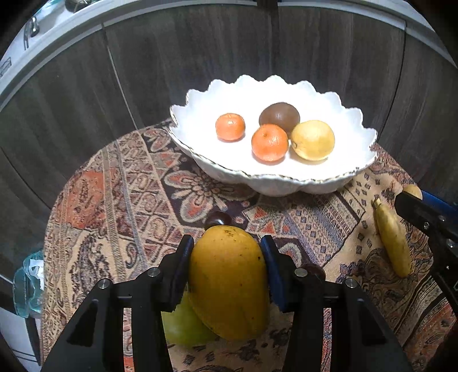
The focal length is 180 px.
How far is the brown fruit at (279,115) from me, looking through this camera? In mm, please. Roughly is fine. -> 217 millimetres
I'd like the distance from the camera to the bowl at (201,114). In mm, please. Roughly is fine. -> 253 millimetres
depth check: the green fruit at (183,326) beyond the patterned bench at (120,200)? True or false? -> false
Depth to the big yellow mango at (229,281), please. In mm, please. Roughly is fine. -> 83 millimetres
